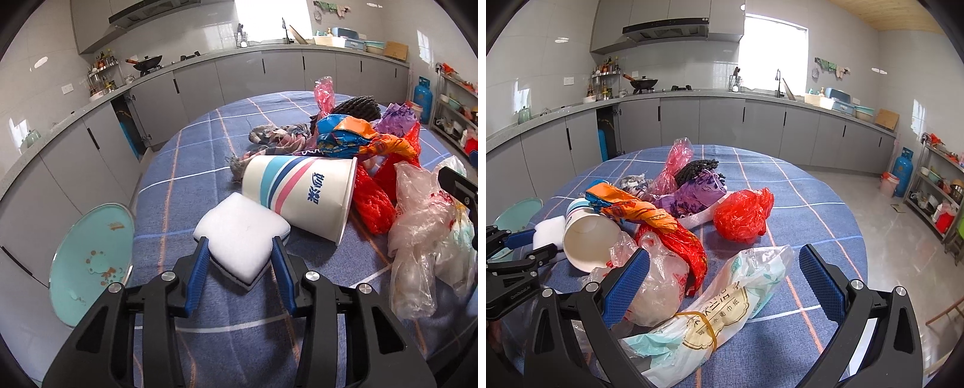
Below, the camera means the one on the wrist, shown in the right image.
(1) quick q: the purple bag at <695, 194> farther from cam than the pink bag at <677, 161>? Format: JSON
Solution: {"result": false}
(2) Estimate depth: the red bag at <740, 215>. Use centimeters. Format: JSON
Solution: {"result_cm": 19.4}
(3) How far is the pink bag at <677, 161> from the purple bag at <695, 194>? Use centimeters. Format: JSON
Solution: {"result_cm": 11.0}
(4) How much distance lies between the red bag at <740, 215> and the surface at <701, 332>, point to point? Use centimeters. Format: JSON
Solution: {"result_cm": 12.6}
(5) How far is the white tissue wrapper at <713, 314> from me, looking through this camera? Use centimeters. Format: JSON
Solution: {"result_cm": 9.9}
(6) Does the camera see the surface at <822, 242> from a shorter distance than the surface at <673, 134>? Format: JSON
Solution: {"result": true}
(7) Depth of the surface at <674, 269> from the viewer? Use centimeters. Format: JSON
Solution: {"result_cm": 12.2}
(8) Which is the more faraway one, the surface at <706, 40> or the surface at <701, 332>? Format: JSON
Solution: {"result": "surface at <706, 40>"}
